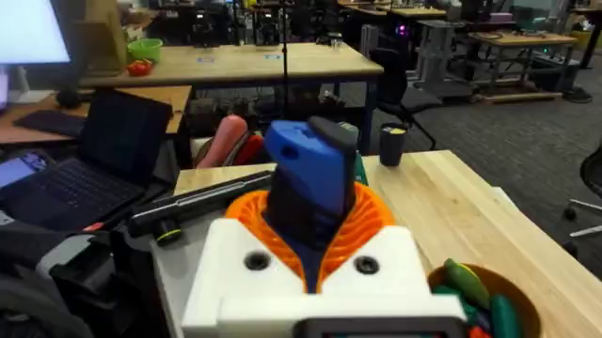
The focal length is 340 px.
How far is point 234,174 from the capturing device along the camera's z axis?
865mm

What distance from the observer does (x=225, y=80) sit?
176.0cm

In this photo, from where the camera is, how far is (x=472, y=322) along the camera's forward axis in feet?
1.535

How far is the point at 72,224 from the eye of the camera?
718 mm

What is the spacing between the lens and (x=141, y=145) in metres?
0.852

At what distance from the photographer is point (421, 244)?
0.656 m

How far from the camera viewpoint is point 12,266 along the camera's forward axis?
0.359 metres

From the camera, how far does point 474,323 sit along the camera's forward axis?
0.467 metres
